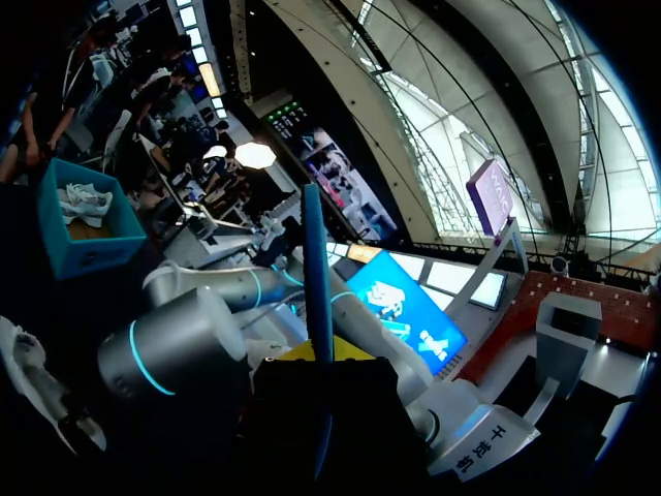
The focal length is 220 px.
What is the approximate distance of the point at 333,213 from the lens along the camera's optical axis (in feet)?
23.336

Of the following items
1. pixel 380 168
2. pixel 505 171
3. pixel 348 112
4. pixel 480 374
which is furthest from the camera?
pixel 380 168

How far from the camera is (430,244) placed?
19.530 ft

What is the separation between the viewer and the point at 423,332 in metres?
1.485

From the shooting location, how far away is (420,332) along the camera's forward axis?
4.887ft

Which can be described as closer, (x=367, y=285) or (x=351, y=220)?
(x=367, y=285)

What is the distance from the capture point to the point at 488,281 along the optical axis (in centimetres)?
244.7

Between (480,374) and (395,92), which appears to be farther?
(395,92)

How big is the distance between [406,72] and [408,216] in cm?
404.2

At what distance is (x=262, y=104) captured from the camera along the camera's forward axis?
5.632 m

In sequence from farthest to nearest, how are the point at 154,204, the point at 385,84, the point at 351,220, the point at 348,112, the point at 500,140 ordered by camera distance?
the point at 351,220, the point at 348,112, the point at 385,84, the point at 500,140, the point at 154,204

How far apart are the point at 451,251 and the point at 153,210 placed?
230.73 inches

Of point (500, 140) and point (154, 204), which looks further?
point (500, 140)

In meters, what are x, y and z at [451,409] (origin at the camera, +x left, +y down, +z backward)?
(-0.302, 0.385, -0.369)

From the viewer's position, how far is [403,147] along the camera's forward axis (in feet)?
17.125

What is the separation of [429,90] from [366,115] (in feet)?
5.981

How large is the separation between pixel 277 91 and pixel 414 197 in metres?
5.504

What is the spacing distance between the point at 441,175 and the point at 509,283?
3455 mm

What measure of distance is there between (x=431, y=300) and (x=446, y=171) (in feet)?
14.219

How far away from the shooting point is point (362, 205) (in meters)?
6.752

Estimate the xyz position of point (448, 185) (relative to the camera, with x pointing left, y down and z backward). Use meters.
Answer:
(-2.953, -1.658, -4.634)

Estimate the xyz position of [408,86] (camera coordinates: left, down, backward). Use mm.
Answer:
(-1878, -3929, -3802)

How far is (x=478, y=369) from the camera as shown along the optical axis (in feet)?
5.134
